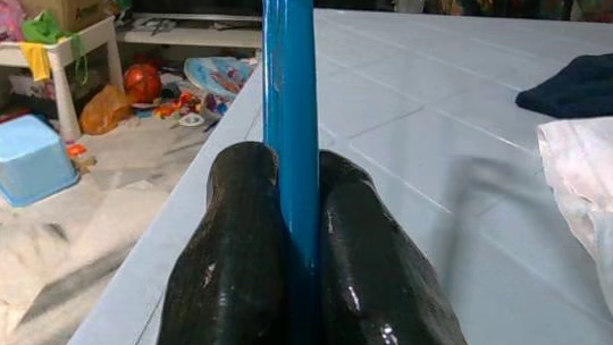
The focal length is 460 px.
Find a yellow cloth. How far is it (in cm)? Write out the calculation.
Location: (35, 53)
Edge pixels: (31, 43), (45, 79)
Span in pixels = sqrt((45 - 31)**2 + (79 - 43)**2) = 39 px
Actual span ~ 13.1 cm
Distance = focal length * actual span / span in pixels = 460 * 13.1 / 39 = 154.5 cm
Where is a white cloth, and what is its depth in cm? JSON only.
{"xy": [578, 148], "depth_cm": 27.8}
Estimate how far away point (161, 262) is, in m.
0.233
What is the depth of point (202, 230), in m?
0.070
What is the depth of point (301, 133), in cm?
7.5
